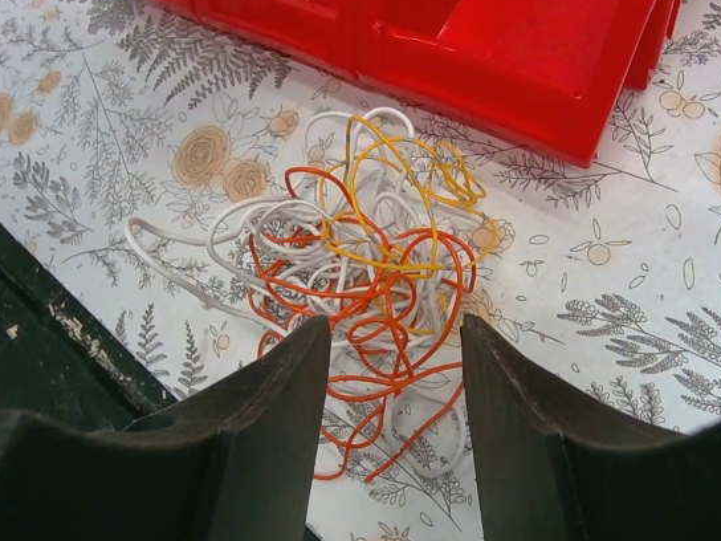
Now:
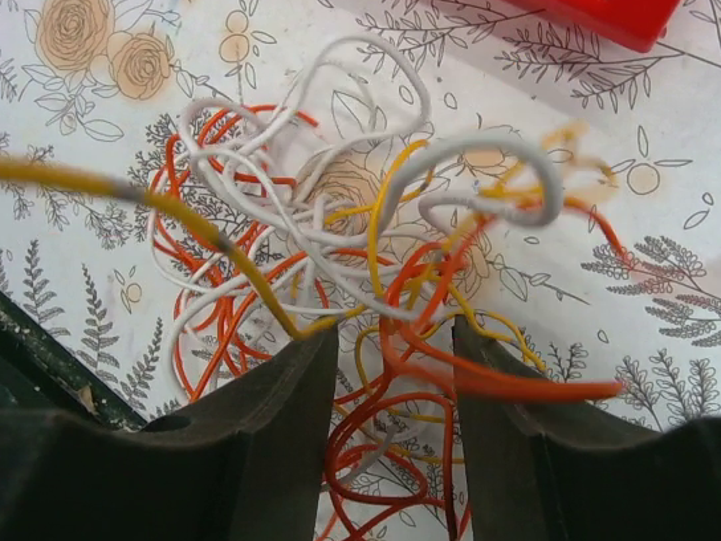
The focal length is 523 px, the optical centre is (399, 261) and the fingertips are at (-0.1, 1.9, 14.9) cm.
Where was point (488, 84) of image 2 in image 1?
[489, 192]
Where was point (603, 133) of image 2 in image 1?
[569, 223]
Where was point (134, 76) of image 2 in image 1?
[240, 188]
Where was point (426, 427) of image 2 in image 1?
[439, 441]
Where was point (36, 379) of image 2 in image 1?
[134, 414]
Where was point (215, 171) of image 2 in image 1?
[292, 247]
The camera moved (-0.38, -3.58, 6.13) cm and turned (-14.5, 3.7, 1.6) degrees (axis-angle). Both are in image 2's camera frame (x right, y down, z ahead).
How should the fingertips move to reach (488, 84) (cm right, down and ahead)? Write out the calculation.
Same point in image 1: (489, 192)
Lens distortion: small
Corrected for the turn = (489, 192) rotated by (14.5, -3.7, -1.6) degrees = (455, 49)
Parallax in y = 49 - 84 = -35 px
Pixels from centre = 49 - 261 = -212 px
Depth = (focal length * move down - pixels from centre * move ahead) / parallax = (523 * (-3.58) - (-212) * 6.13) / (-35) = (-1872.34 - (-1299.56)) / (-35) = -572.78 / (-35) = 16.4 cm
Right of the camera = (x - centre x) * depth / focal length = (488 - 399) * 16.4 / 523 = 2.8 cm
Down from the camera = (y - centre y) * depth / focal length = (84 - 261) * 16.4 / 523 = -5.6 cm
Offset = (right, down, depth) - fingertips = (2.8, -5.6, 16.4) - (-0.1, 1.9, 14.9) = (2.9, -7.5, 1.5) cm
Between the fingers? no
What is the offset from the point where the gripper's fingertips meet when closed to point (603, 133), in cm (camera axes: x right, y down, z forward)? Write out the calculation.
Same point in image 1: (569, 223)
Lens distortion: small
Corrected for the turn = (569, 223) rotated by (14.5, -3.7, -1.6) degrees = (537, 82)
Parallax in x = 537 - 603 = -66 px
Pixels from centre = 537 - 399 = 138 px
Depth = (focal length * move right - pixels from centre * move ahead) / parallax = (523 * (-0.38) - 138 * 6.13) / (-66) = (-198.74 - 845.94) / (-66) = -1044.68 / (-66) = 15.8 cm
Right of the camera = (x - centre x) * depth / focal length = (603 - 399) * 15.8 / 523 = 6.2 cm
Down from the camera = (y - centre y) * depth / focal length = (133 - 261) * 15.8 / 523 = -3.9 cm
Offset = (right, down, depth) - fingertips = (6.2, -3.9, 15.8) - (-0.1, 1.9, 14.9) = (6.3, -5.8, 0.9) cm
Between the fingers? no
